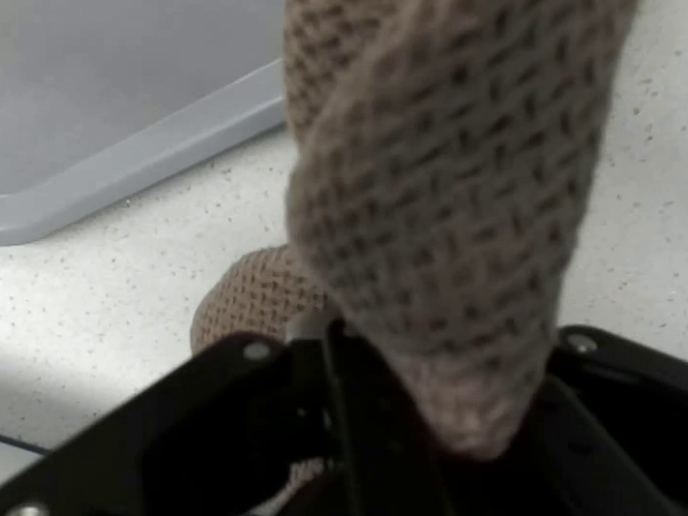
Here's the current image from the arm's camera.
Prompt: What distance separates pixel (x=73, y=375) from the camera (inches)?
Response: It's 15.6 in away.

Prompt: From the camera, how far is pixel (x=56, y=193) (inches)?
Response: Looks like 12.4 in.

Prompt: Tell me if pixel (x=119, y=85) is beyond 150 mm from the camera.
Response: yes

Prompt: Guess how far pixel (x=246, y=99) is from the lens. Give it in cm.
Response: It's 28.9 cm away.

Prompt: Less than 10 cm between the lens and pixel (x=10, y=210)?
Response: no

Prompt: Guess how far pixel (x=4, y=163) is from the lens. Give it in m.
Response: Approximately 0.312 m.

